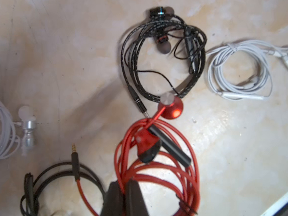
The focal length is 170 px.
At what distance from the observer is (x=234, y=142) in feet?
0.59

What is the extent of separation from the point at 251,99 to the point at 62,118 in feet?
0.62

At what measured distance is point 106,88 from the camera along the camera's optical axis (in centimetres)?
16.3

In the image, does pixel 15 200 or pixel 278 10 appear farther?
pixel 278 10

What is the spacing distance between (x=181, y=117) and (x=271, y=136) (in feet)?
0.29

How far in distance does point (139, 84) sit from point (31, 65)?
4.39 inches

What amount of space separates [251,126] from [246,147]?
0.067 ft

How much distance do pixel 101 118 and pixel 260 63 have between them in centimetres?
16.5

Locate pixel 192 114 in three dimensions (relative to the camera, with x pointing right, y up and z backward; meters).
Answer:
(0.047, -0.005, -0.175)

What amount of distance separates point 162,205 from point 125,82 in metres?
0.12

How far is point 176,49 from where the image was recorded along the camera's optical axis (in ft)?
0.56

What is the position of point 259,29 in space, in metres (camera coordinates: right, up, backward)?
(0.115, 0.075, -0.180)

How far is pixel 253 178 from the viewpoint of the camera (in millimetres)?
183

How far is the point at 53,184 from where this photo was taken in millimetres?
161

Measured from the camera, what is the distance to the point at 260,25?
17.9 centimetres

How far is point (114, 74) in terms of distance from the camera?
0.16 meters

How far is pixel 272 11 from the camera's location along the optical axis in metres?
0.18

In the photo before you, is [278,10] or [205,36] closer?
[205,36]

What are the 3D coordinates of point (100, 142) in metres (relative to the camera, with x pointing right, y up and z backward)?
(-0.044, -0.032, -0.165)

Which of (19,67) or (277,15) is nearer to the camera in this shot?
(19,67)

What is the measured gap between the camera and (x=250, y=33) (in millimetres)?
179
